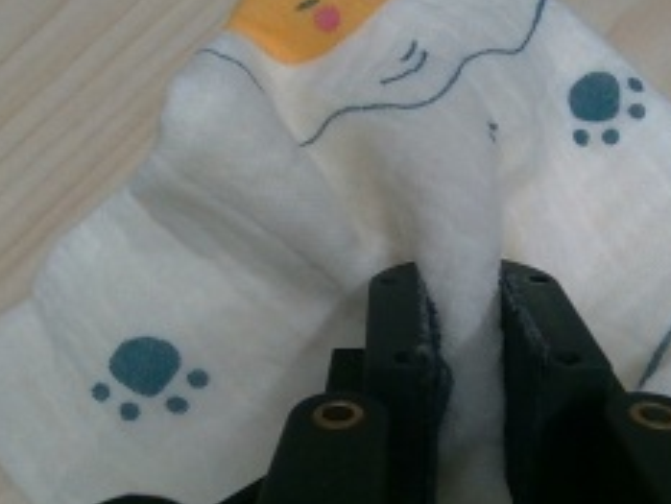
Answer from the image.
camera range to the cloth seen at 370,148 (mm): 105
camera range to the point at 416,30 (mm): 114
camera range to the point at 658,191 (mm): 95
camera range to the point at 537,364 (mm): 75
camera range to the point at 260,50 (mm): 119
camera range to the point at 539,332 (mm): 78
